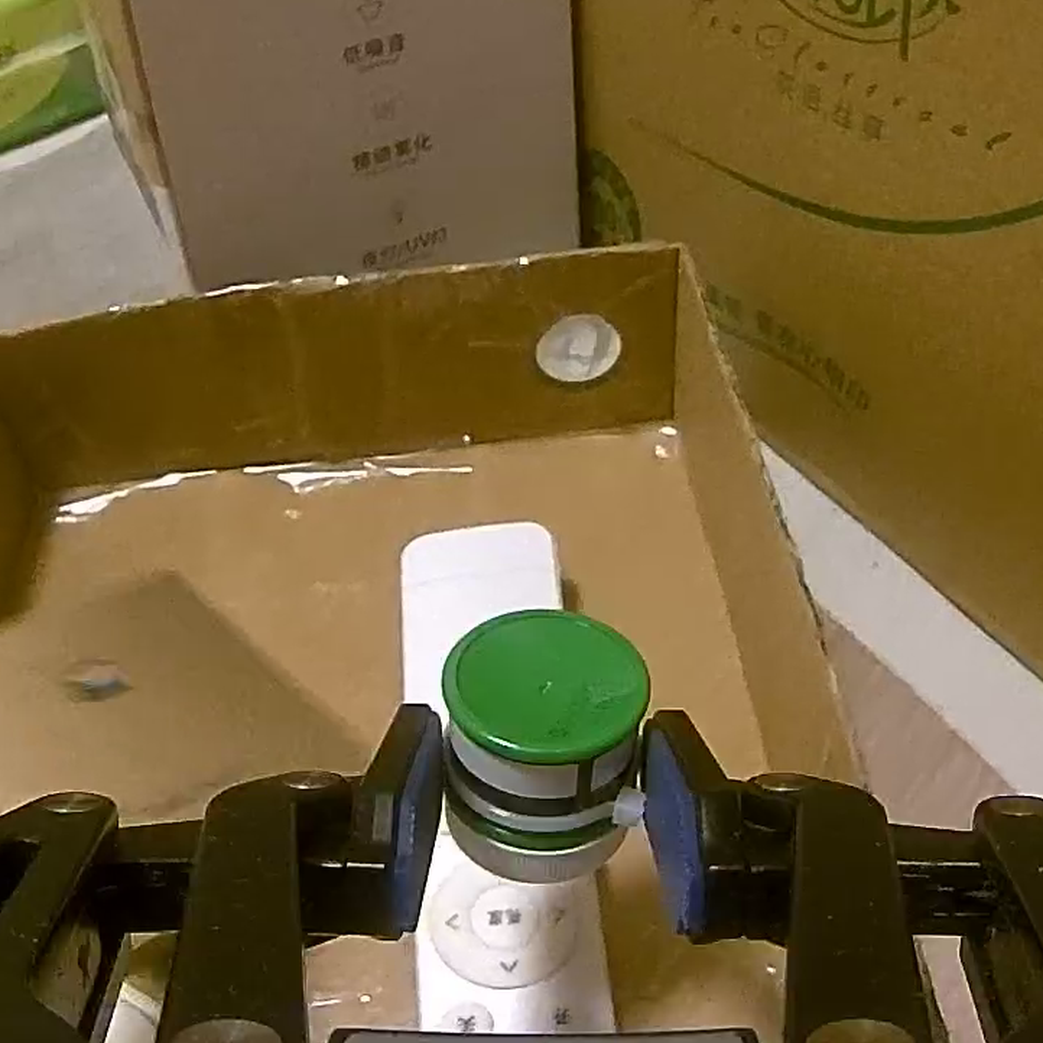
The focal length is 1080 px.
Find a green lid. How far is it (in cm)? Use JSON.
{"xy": [541, 686], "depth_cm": 13.6}
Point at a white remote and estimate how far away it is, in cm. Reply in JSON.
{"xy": [509, 959], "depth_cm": 19.6}
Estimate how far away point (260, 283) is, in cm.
31.2
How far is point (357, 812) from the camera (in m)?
0.10
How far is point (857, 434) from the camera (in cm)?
28.5
